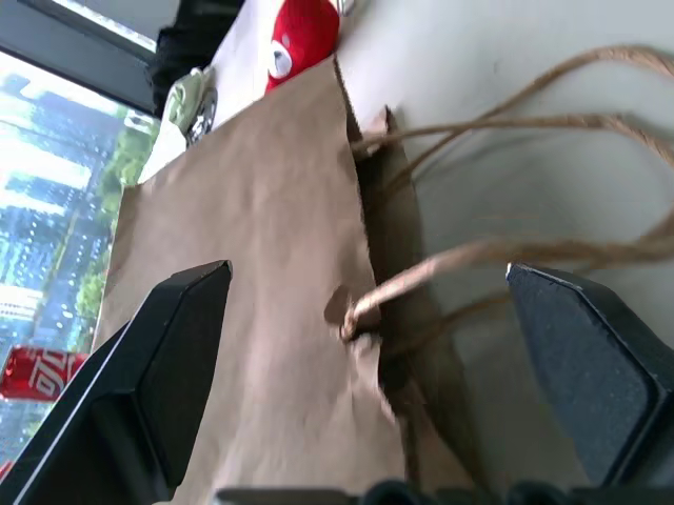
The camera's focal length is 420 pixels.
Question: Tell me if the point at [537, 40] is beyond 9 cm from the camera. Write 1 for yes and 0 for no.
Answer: 1

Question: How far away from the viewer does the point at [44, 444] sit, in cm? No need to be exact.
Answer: 5 cm

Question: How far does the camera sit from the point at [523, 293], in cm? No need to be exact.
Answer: 10 cm

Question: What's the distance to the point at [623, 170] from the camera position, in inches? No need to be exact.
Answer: 5 in

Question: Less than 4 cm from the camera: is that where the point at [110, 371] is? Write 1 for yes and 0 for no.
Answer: 0

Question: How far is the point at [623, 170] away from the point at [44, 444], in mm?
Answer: 142 mm

